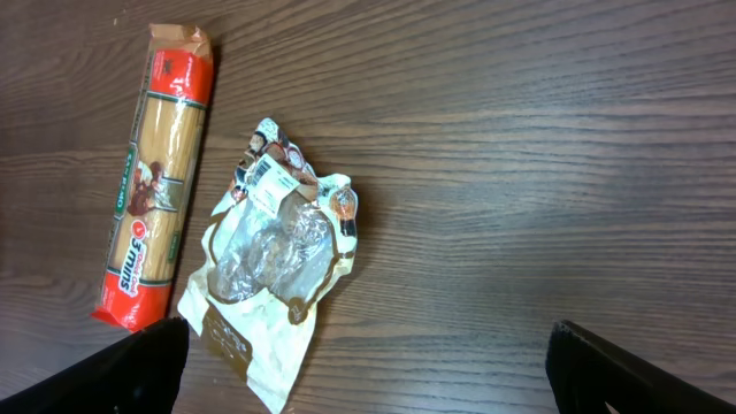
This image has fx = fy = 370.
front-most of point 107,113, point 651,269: Point 651,269
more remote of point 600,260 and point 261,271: Point 261,271
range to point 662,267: 0.231 meters
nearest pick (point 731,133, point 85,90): Point 731,133
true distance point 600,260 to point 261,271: 0.254 meters
